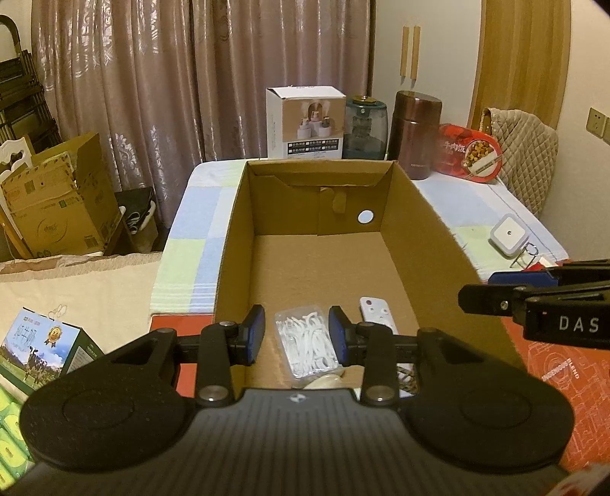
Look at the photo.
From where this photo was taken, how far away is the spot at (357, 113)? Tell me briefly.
The spot at (357, 113) sits about 530 millimetres away.
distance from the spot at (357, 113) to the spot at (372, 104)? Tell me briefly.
My estimate is 46 millimetres.
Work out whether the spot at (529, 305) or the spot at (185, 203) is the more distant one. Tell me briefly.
The spot at (185, 203) is the farther one.
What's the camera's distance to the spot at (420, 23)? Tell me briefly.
It's 736 millimetres away.
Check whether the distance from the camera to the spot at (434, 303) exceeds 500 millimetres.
no
